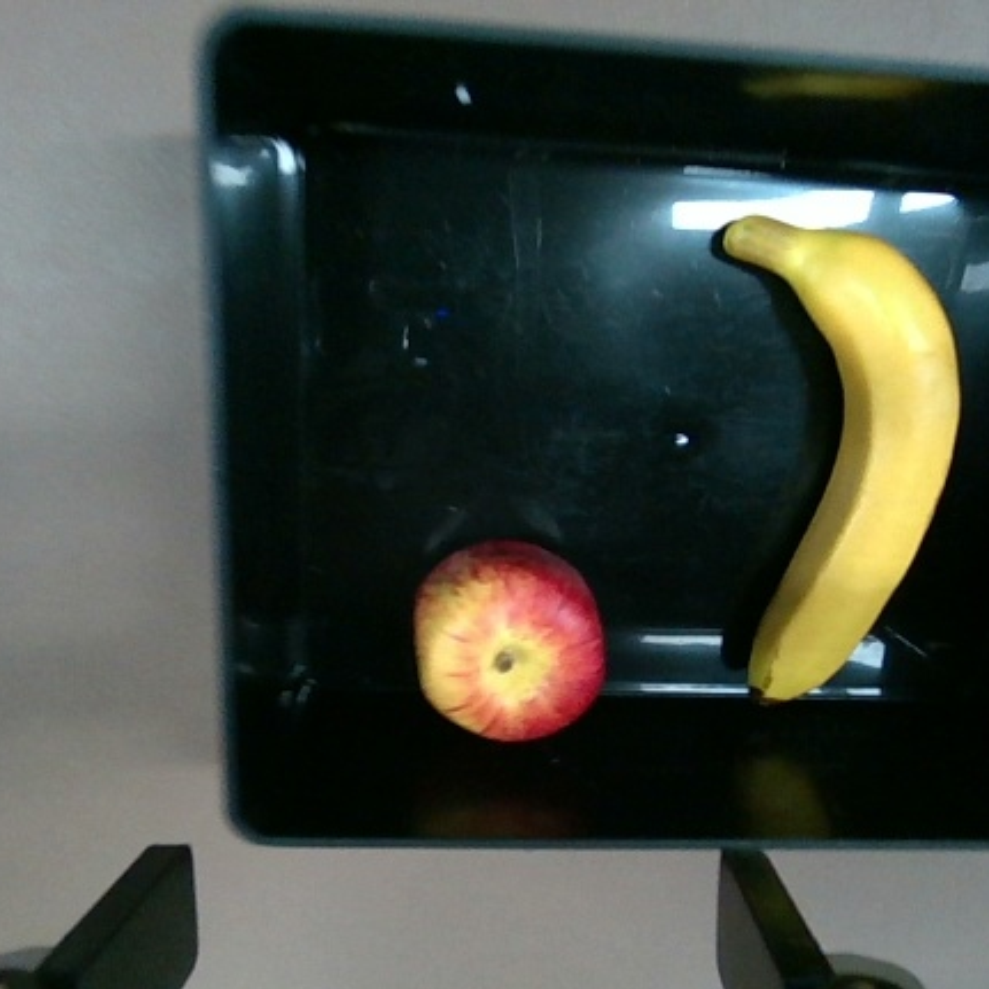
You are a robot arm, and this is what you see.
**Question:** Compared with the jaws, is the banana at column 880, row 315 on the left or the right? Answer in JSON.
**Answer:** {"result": "right"}

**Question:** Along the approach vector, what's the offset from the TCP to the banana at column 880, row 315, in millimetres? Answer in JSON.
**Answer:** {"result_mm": 161}

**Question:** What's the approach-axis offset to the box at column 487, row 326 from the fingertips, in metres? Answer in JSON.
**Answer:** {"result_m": 0.189}

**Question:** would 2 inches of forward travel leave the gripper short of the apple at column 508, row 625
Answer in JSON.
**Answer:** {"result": true}

